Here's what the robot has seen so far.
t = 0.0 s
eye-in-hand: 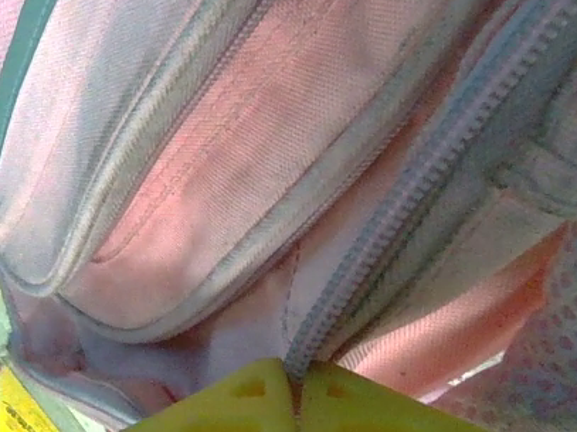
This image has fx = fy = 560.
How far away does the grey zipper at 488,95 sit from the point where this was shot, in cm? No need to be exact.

about 7 cm

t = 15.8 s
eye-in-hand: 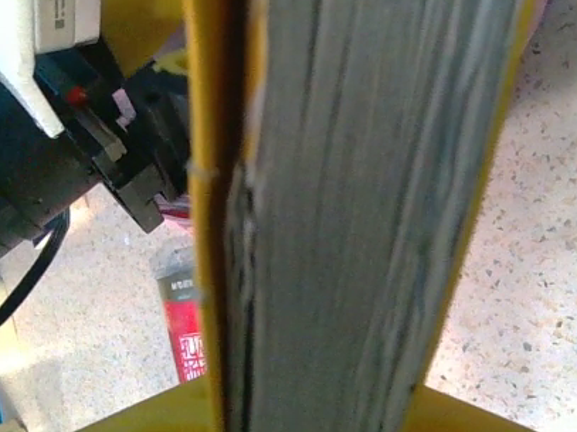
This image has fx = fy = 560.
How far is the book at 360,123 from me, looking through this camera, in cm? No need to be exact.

about 5 cm

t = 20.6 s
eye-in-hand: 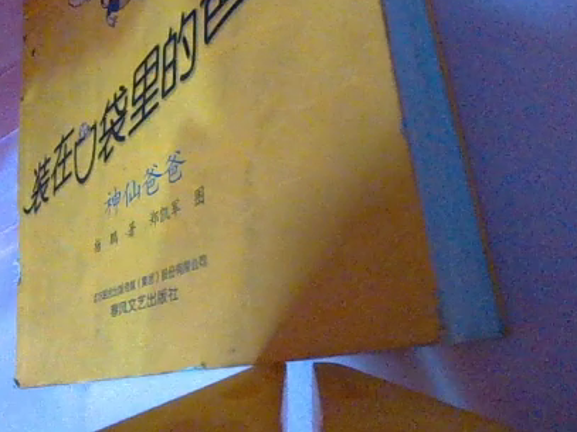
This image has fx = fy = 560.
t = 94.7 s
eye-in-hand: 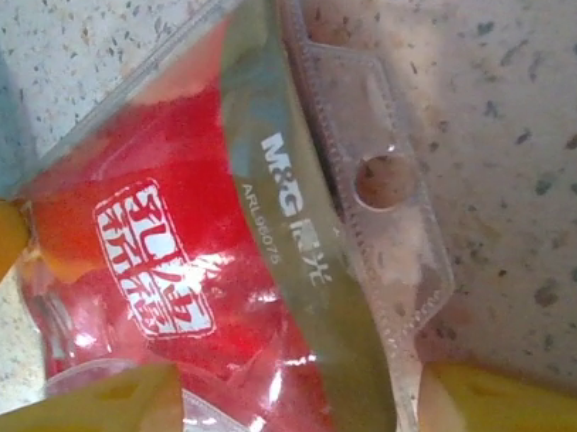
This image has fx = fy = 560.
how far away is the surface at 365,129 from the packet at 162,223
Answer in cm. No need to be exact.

about 5 cm

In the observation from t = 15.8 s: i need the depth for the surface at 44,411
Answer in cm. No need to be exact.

about 65 cm

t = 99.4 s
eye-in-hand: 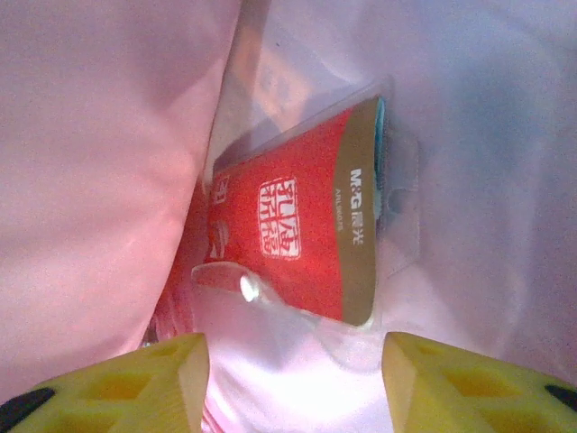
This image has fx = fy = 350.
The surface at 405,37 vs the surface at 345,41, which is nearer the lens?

the surface at 405,37

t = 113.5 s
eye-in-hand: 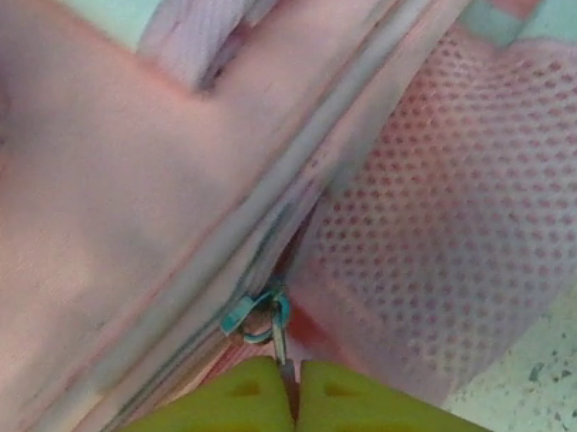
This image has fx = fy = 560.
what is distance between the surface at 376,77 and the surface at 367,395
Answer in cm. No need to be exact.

about 6 cm

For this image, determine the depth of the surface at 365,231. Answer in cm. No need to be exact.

about 11 cm

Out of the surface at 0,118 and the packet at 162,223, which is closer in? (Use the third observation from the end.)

the packet at 162,223

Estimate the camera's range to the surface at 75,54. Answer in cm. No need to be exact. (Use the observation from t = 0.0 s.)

about 14 cm

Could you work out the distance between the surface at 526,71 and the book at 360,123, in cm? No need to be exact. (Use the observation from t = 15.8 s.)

about 20 cm

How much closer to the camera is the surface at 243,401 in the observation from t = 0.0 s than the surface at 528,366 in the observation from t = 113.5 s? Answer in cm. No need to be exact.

9 cm

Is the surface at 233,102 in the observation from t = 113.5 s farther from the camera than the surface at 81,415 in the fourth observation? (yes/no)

yes

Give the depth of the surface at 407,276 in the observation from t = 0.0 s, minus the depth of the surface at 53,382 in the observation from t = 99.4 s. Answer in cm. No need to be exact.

2 cm

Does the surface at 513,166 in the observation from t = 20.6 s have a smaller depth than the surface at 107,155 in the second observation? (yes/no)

yes

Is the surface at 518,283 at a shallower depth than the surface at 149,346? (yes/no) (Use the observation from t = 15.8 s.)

yes

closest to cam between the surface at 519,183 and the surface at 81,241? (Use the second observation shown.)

the surface at 519,183

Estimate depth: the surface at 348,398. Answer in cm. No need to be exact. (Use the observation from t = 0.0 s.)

about 8 cm

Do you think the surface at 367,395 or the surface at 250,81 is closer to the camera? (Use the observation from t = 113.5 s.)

the surface at 367,395

